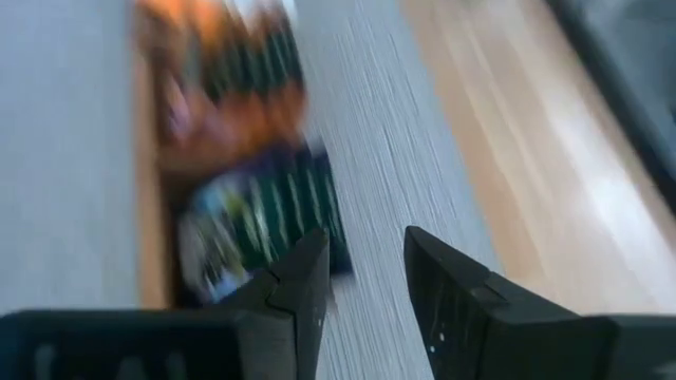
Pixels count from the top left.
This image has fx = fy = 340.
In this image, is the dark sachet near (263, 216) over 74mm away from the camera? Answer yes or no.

Yes

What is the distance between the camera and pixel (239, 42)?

Around 172mm

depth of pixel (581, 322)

Around 41mm

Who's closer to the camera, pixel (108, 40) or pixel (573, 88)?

Pixel (108, 40)

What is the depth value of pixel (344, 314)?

Around 199mm

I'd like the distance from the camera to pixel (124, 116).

Around 206mm

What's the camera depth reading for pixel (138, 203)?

Around 189mm

